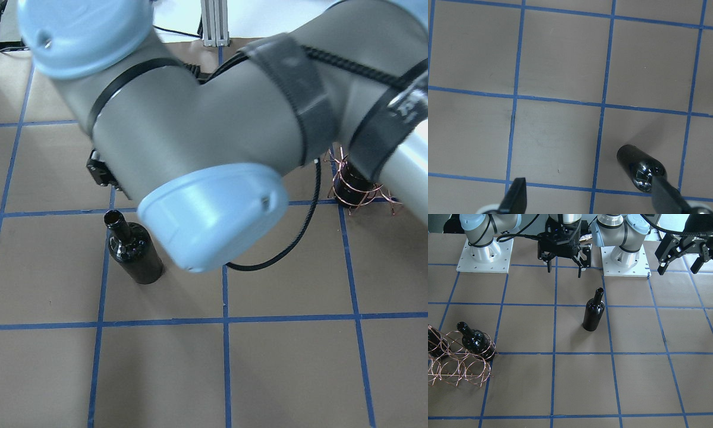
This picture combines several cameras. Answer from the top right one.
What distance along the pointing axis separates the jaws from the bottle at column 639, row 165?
I'd say 9.9 in.
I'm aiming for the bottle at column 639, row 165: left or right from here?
It's right for the bottle at column 639, row 165.
